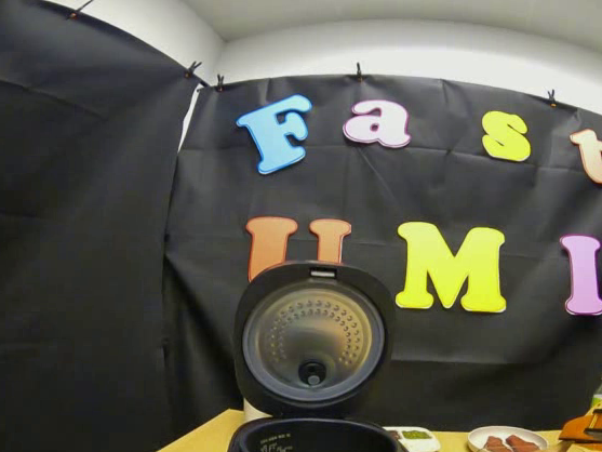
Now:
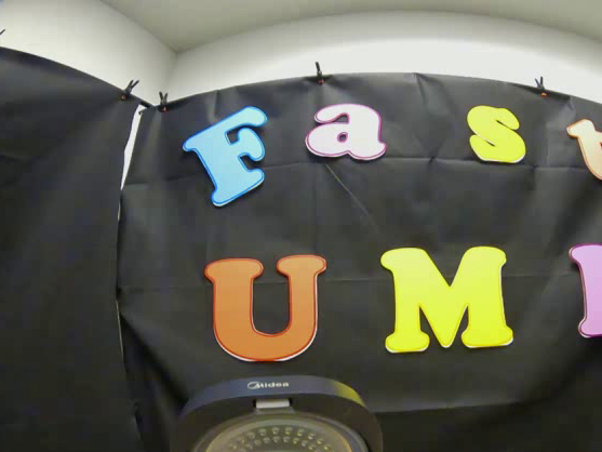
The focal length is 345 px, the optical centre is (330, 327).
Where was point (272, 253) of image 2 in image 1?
[306, 216]
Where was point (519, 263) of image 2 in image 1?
[515, 244]
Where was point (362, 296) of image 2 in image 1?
[379, 258]
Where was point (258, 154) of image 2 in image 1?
[302, 134]
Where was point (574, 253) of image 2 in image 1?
[564, 241]
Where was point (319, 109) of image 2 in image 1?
[356, 102]
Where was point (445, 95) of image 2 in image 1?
[465, 100]
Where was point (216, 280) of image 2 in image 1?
[255, 233]
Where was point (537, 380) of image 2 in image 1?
[525, 345]
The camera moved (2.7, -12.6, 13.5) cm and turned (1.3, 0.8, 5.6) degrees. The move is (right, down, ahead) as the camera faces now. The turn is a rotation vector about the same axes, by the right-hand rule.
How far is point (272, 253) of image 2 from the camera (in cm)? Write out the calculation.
Match in image 1: (306, 216)
Lens distortion: too large to triangulate
Depth ≈ 82.2 cm
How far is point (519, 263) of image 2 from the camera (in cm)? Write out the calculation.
Match in image 1: (515, 244)
Lens distortion: too large to triangulate
Depth ≈ 77.2 cm
